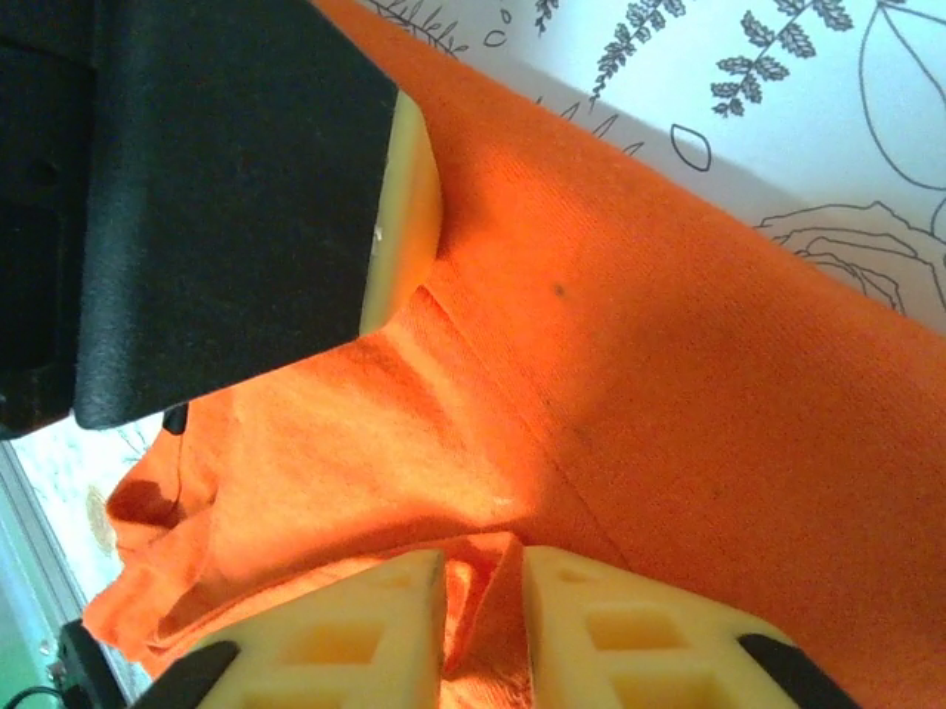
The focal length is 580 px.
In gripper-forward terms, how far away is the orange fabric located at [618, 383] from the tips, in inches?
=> 0.8 in
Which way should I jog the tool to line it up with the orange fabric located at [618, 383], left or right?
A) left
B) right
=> B
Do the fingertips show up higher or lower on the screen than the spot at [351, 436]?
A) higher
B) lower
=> B
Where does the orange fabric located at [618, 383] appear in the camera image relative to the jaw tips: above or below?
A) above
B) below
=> A
